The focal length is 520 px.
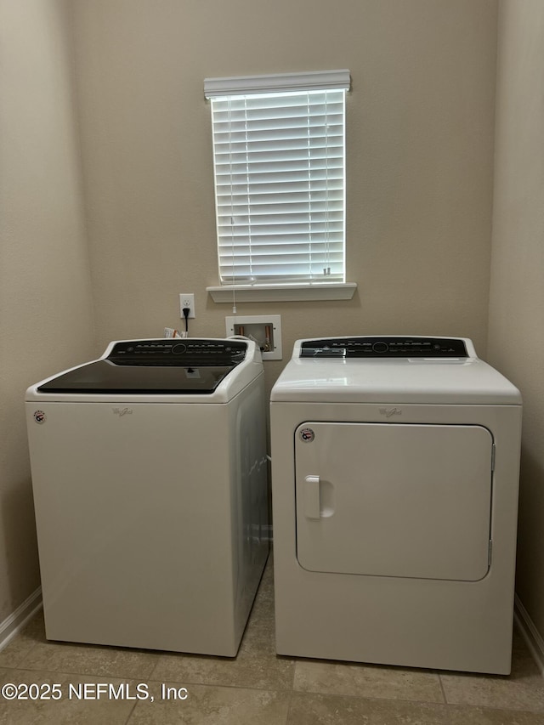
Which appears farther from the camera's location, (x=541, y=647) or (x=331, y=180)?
(x=331, y=180)

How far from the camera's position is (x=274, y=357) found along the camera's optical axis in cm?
225

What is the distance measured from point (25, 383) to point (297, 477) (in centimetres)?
104

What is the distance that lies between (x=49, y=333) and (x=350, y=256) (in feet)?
4.08

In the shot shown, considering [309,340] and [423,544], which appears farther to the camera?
[309,340]

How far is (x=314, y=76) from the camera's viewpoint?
204 cm

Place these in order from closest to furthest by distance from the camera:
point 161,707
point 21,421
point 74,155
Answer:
point 161,707 < point 21,421 < point 74,155

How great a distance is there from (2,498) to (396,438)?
131 cm

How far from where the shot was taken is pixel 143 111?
218cm

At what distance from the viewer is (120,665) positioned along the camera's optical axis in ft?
5.33

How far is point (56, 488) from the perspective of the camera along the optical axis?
1.63 meters

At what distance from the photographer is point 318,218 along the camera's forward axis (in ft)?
7.17

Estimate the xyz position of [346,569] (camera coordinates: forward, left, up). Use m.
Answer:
(1.53, -0.22, -0.62)

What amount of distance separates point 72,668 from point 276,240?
5.67ft

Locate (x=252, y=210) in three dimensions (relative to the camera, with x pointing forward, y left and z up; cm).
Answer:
(221, 9, 65)

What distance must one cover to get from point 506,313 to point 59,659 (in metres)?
1.93

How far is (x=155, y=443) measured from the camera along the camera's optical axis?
1553mm

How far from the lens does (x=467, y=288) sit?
2.11 meters

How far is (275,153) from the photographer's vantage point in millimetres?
2166

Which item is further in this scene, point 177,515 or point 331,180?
point 331,180

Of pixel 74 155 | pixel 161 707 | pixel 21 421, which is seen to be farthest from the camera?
pixel 74 155

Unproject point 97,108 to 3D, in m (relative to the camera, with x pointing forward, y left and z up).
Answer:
(2.20, 0.75, 1.09)

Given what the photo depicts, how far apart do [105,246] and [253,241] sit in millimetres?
656
